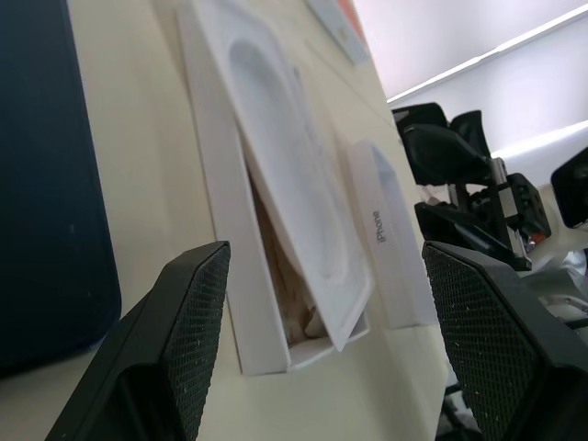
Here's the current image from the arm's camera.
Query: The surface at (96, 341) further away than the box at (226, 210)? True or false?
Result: false
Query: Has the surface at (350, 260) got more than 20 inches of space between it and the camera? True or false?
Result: false
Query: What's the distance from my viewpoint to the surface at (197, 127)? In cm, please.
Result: It's 16.1 centimeters away.
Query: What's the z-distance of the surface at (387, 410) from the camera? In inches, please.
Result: 9.8 inches, roughly.
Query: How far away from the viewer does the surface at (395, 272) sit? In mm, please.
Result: It's 329 millimeters away.
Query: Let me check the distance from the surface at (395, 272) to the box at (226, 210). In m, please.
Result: About 0.220 meters.
